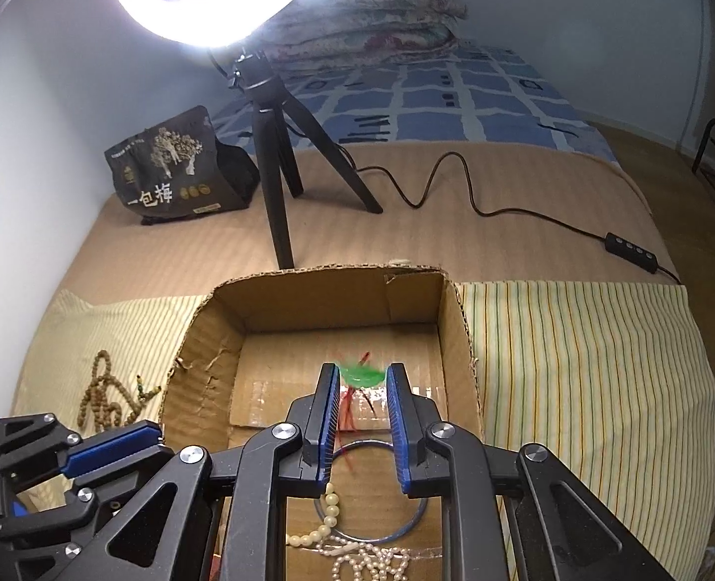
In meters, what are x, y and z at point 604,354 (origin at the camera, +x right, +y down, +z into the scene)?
(0.187, 0.048, 0.172)

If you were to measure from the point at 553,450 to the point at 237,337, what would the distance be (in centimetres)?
24.4

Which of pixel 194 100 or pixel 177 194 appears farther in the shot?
pixel 194 100

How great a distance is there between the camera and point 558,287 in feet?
0.709

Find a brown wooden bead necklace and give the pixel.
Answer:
[102,394]

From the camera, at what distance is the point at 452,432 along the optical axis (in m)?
0.076

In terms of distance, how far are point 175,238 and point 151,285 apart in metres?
0.079

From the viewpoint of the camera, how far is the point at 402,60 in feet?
2.426

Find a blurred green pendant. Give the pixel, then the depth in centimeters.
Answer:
[360, 374], 20.0 centimeters

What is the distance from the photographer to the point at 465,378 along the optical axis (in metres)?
0.144

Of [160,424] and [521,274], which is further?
[521,274]

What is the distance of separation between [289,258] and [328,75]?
2.564 ft

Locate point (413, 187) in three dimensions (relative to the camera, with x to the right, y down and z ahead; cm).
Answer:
(6.3, -11.7, 32.7)

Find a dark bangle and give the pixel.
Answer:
(375, 541)

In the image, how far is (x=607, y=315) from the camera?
18.9 cm

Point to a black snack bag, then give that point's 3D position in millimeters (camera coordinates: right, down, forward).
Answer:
(175, 171), at (-238, -155, 326)

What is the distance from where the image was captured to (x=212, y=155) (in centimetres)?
30.1

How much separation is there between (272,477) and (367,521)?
13.0 centimetres

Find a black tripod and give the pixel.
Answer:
[279,161]

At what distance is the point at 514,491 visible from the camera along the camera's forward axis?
0.059 m

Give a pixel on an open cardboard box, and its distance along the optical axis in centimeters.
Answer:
(320, 305), 21.1 centimeters

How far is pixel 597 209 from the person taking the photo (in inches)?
10.37

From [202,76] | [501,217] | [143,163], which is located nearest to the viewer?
[501,217]
